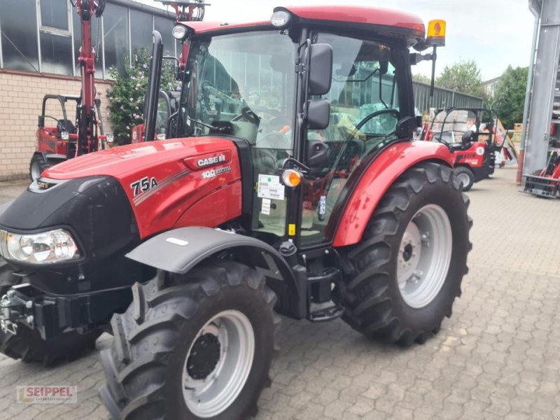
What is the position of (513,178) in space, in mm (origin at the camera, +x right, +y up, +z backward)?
(7471, 997, -16500)

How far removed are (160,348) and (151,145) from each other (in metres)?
1.38

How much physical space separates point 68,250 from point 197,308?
0.74 m

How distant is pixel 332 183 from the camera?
3527 mm

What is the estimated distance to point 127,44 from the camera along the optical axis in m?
15.4

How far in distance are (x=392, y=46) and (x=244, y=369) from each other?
243 centimetres

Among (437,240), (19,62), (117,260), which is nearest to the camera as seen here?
(117,260)

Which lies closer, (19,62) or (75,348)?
(75,348)

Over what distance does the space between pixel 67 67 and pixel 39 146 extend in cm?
287

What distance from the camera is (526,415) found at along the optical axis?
3.01 meters

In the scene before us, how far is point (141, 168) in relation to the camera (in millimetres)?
2818

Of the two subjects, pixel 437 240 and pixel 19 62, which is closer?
pixel 437 240

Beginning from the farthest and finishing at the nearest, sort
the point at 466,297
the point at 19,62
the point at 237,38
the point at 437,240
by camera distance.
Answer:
the point at 19,62 > the point at 466,297 > the point at 437,240 > the point at 237,38

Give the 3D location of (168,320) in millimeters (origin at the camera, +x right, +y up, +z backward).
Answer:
(-516, -513, -2385)

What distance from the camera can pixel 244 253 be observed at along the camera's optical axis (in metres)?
2.95

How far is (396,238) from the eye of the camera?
3.46 m

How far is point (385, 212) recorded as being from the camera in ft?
11.5

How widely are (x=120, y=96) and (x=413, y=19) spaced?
12636 mm

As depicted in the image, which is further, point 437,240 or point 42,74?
point 42,74

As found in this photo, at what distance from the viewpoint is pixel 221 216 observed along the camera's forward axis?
3.18m

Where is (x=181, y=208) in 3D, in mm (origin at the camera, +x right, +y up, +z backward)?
(-567, 10, -2971)

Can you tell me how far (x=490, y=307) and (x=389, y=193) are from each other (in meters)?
1.89

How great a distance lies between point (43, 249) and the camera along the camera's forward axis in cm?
258
